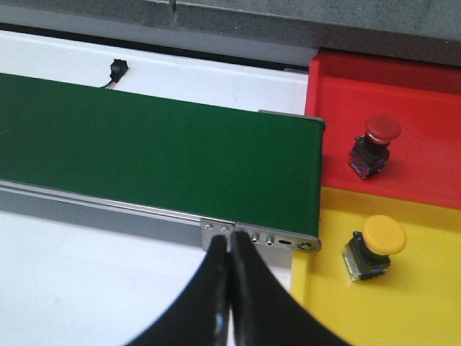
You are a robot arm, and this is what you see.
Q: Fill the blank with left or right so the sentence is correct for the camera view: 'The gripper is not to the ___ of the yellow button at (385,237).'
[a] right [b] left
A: a
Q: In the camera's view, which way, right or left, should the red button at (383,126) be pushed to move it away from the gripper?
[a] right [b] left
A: a
